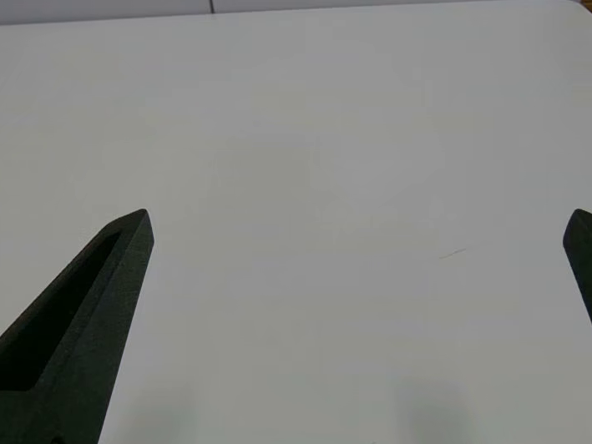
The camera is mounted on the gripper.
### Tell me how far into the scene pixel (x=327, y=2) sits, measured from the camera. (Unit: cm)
60.2 centimeters, roughly.

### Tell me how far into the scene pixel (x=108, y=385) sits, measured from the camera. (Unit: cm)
10.5 centimeters, roughly.

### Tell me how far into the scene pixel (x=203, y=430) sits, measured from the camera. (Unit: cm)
22.1 centimeters, roughly.

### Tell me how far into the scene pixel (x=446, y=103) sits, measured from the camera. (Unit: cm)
42.7 centimeters, roughly.

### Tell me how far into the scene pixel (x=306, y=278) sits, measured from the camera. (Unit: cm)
28.6 centimeters, roughly.

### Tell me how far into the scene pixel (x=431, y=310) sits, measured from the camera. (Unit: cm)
26.5 centimeters, roughly.

